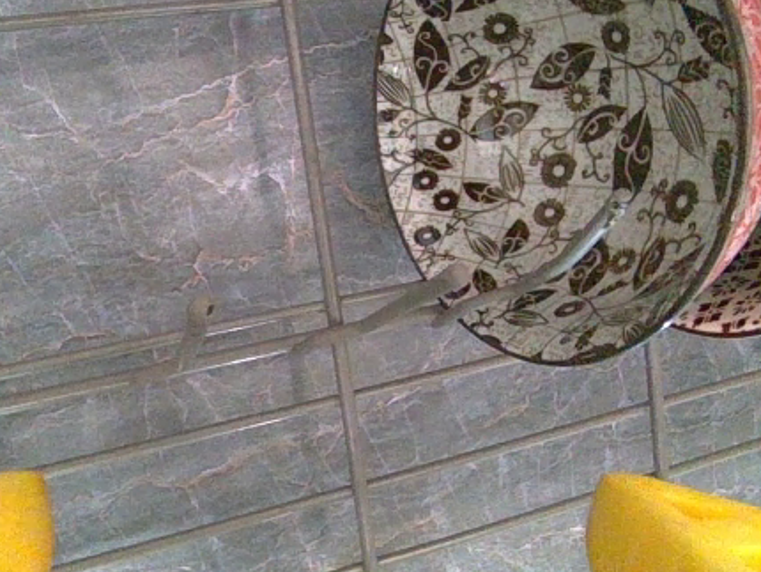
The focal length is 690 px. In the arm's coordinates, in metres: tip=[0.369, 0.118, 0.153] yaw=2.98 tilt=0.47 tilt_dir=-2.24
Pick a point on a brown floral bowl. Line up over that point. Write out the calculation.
Brown floral bowl: at (545, 92)
Where the gripper would land: (220, 334)
Gap right in the image ≈ 0.096 m
Gap up in the image ≈ 0.076 m
Image right, in the arm's axes = (cos(yaw), sin(yaw)) = (cos(2.98), sin(2.98)) = (-0.987, 0.161)
Image up, in the arm's axes = (-sin(yaw), cos(yaw)) = (-0.161, -0.987)
Move = gap right × image right + gap up × image up = 0.096 × (-0.987, 0.161) + 0.076 × (-0.161, -0.987) = (-0.107, -0.060) m
Goal = tip + move = (0.369, 0.118) + (-0.107, -0.060) = (0.262, 0.058) m
Distance to move = √((-0.107)² + (-0.060)²) = 0.123 m
Lined up before the move (within 0.02 m)? 0.123 ≥ 0.02, so no
